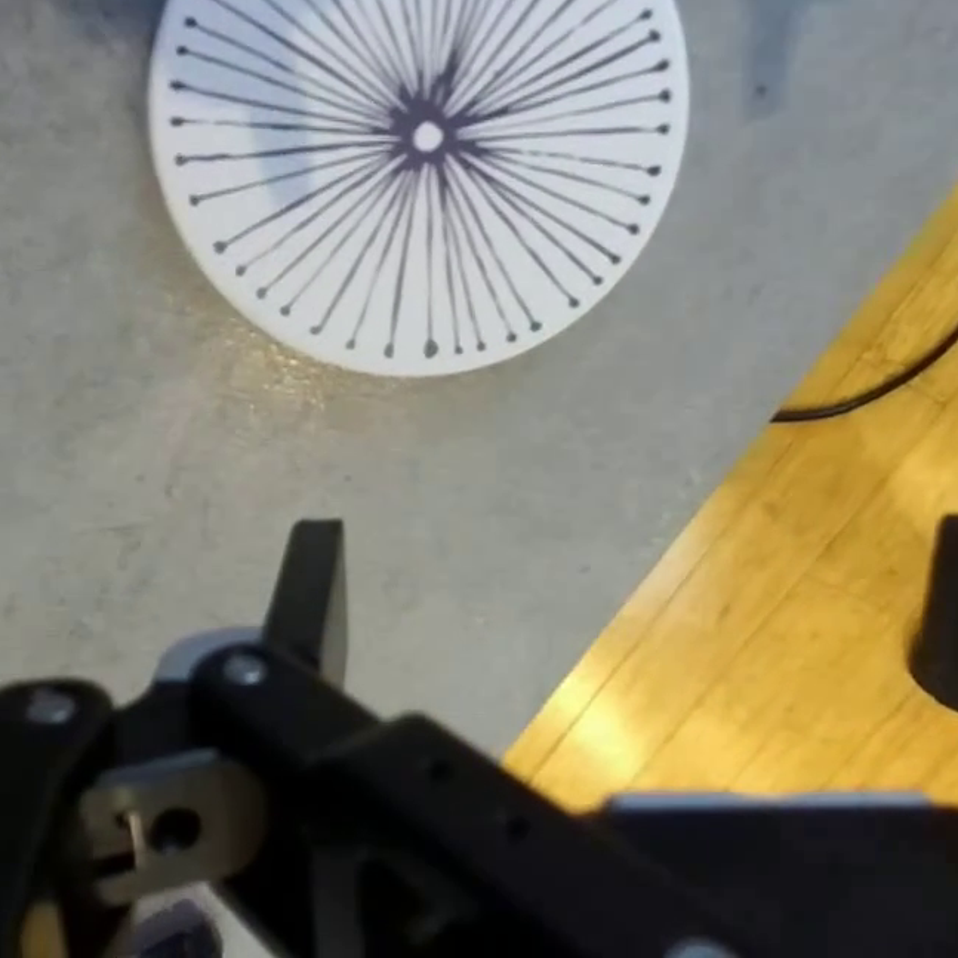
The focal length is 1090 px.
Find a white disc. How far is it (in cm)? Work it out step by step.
Position in the image: (421, 64)
Endpoints: (150, 134), (684, 134)
Apparent size = 684 − 150 = 534 px
Physical size ≈ 10.6 cm
Depth = focal length × physical size / apparent size = 1090 × 10.6 / 534 = 21.6 cm
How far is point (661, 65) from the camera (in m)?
0.213
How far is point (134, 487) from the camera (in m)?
0.246
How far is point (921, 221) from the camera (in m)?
0.242
